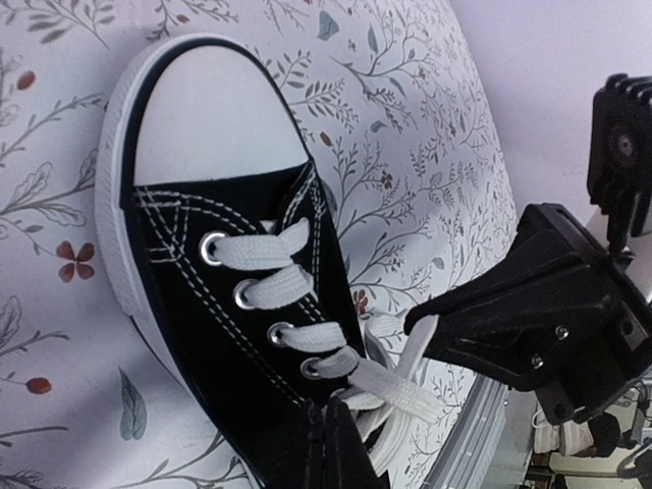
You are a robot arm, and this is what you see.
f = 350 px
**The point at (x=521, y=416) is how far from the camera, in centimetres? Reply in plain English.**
In camera coordinates, the point at (x=521, y=416) has a depth of 53.4 centimetres.

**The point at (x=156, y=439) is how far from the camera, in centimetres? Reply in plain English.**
In camera coordinates, the point at (x=156, y=439) has a depth of 10.0 centimetres.

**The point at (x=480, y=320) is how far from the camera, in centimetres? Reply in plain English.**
In camera coordinates, the point at (x=480, y=320) has a depth of 11.5 centimetres.

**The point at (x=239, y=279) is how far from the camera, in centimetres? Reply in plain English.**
In camera coordinates, the point at (x=239, y=279) has a depth of 9.4 centimetres.

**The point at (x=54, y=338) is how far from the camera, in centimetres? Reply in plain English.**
In camera coordinates, the point at (x=54, y=338) has a depth of 8.2 centimetres.

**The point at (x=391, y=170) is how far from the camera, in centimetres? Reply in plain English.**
In camera coordinates, the point at (x=391, y=170) has a depth of 23.9 centimetres.

